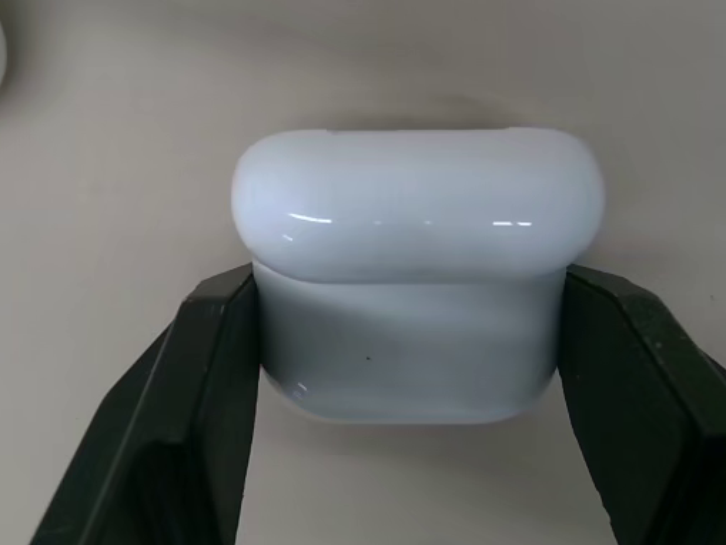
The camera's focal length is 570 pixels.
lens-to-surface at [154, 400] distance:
65 mm
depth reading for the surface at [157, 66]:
90 mm
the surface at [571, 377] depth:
87 mm
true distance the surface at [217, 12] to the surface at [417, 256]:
52 mm
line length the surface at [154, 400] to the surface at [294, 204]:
30 mm
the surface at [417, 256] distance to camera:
76 mm
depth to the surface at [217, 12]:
88 mm
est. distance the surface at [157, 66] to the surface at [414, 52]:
42 mm
